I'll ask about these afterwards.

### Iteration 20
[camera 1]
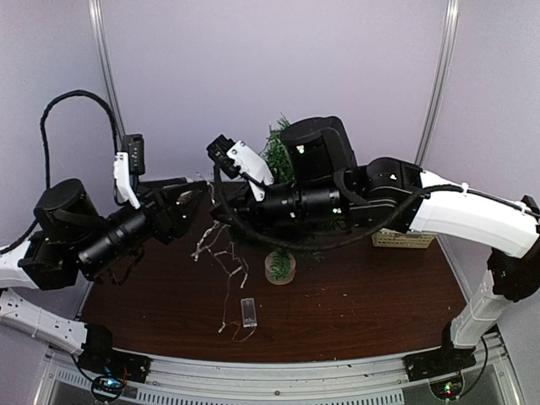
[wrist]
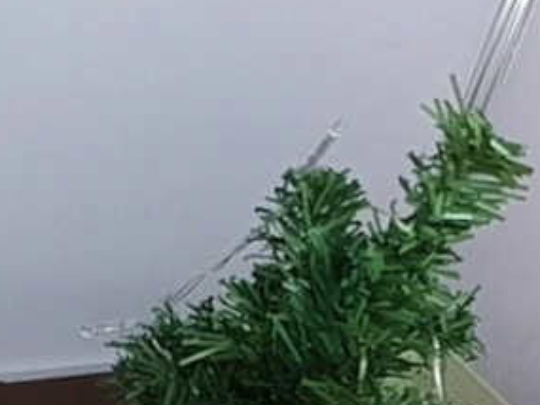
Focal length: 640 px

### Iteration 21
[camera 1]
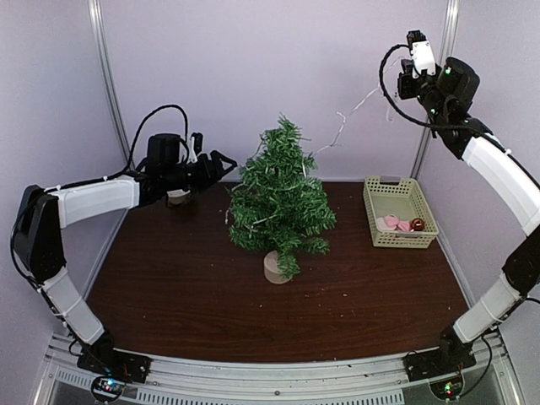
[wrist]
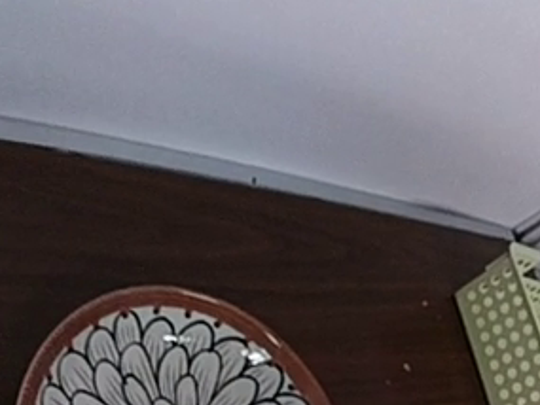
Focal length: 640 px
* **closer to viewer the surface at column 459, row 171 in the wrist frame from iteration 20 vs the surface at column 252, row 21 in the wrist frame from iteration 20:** the surface at column 459, row 171 in the wrist frame from iteration 20
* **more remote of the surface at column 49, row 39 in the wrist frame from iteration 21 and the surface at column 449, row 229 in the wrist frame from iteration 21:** the surface at column 449, row 229 in the wrist frame from iteration 21
